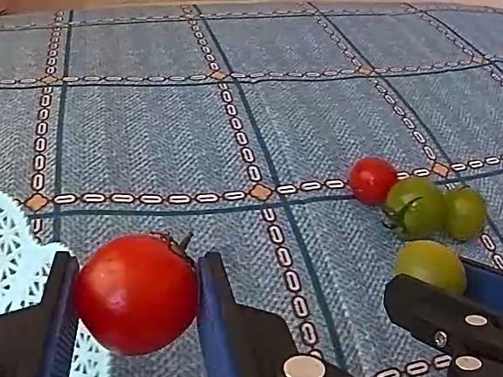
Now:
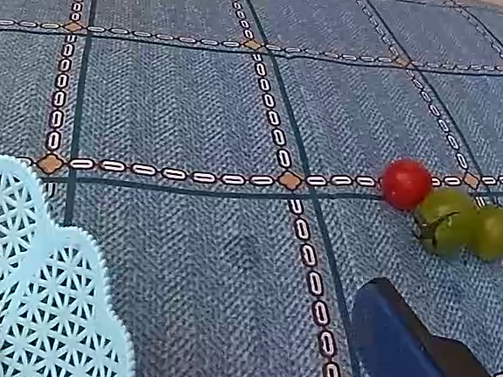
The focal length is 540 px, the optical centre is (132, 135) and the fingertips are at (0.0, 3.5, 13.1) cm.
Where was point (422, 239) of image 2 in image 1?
[393, 229]
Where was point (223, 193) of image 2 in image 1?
[198, 211]
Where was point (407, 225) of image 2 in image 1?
[379, 219]
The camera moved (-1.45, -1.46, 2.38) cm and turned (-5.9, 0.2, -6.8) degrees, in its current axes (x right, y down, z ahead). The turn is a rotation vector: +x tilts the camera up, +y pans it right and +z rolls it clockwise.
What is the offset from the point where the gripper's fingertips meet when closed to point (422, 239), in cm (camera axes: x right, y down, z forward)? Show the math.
Match in image 1: (393, 229)
Lens distortion: too large to triangulate
Estimated depth ≈ 24.5 cm
Right of the camera ≈ 14.9 cm
Down from the camera ≈ 5.3 cm
From the fingertips = (right, down, depth) - fingertips = (14.9, 5.3, 24.5) - (0.0, 3.5, 13.1) = (14.9, 1.8, 11.4) cm
Between the fingers? no
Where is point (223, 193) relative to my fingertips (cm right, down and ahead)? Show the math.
Match in image 1: (198, 211)
Lens distortion: small
Without the rotation = (198, 211) rotated by (5.9, -0.2, 6.8) degrees = (189, 162)
Disparity in x = 189 - 223 = -34 px
Pixels from centre = 189 - 132 = 57 px
Depth = (focal length * move right - pixels from centre * move ahead) / disparity = (540 * (-1.45) - 57 * 2.38) / (-34) = (-783 - 135.66) / (-34) = -918.66 / (-34) = 27.0 cm
Right of the camera = (x - centre x) * depth / focal length = (223 - 132) * 27.0 / 540 = 4.5 cm
Down from the camera = (y - centre y) * depth / focal length = (193 - 135) * 27.0 / 540 = 2.9 cm
From the fingertips = (right, down, depth) - fingertips = (4.5, 2.9, 27.0) - (0.0, 3.5, 13.1) = (4.5, -0.6, 13.9) cm
Between the fingers? no
